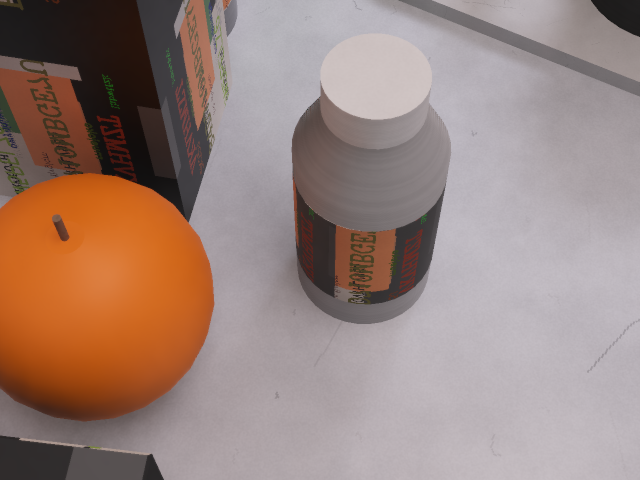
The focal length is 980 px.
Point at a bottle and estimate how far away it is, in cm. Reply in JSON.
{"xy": [369, 180], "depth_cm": 27.2}
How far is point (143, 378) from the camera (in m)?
0.282
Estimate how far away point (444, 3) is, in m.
0.406
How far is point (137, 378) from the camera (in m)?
0.280
